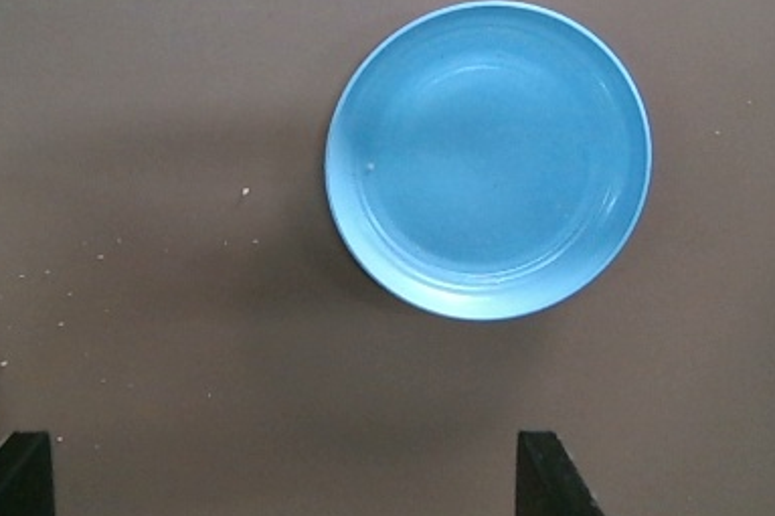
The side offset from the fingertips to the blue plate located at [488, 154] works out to 0.105 metres to the right.
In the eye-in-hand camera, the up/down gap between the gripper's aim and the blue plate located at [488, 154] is 0.029 metres up.
